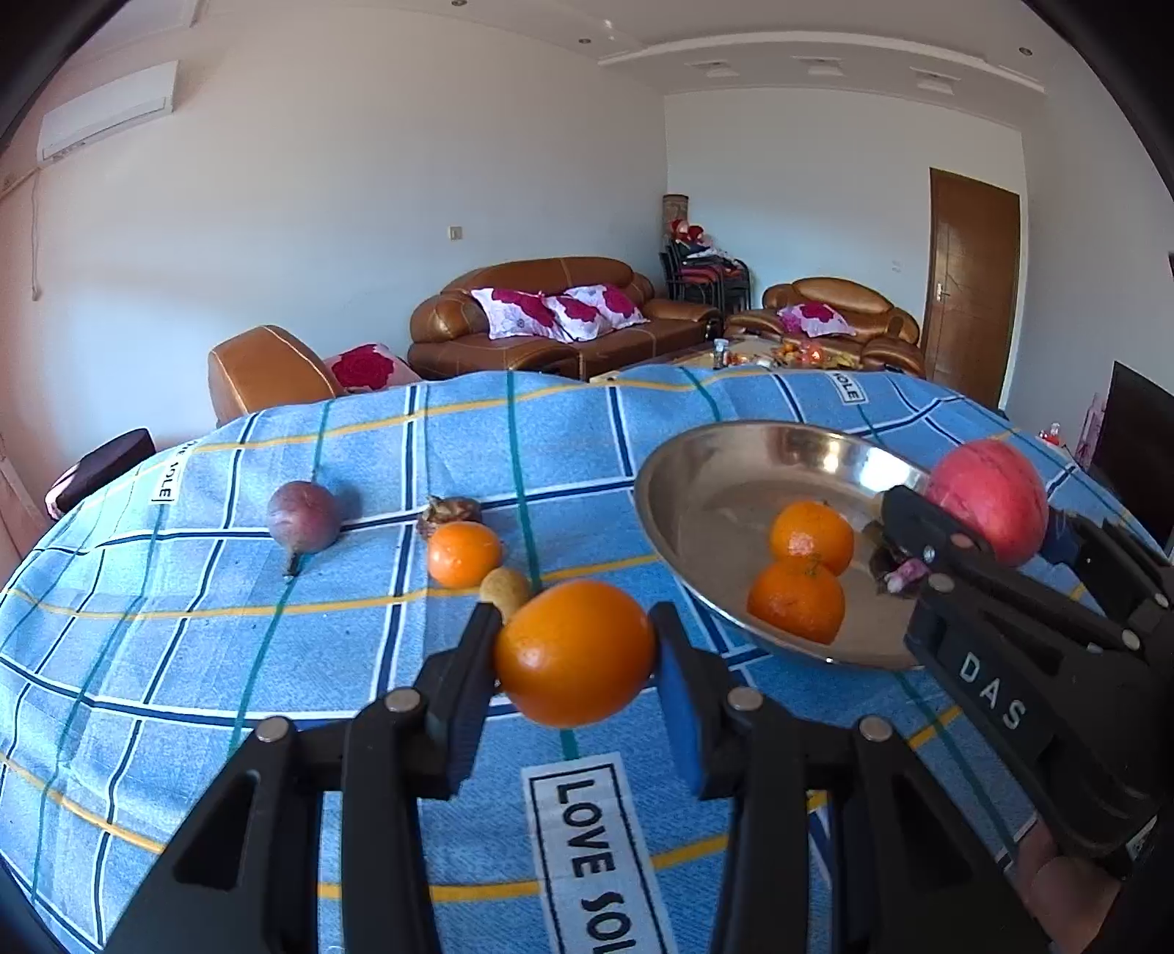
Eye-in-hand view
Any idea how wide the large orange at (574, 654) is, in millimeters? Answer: 37
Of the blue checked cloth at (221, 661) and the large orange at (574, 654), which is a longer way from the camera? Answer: blue checked cloth
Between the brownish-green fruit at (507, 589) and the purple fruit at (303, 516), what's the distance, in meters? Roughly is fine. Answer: 0.14
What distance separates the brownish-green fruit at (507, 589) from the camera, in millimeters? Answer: 209
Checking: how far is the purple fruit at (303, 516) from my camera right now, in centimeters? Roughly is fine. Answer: 24
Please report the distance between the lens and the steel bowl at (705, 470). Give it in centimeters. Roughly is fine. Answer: 30
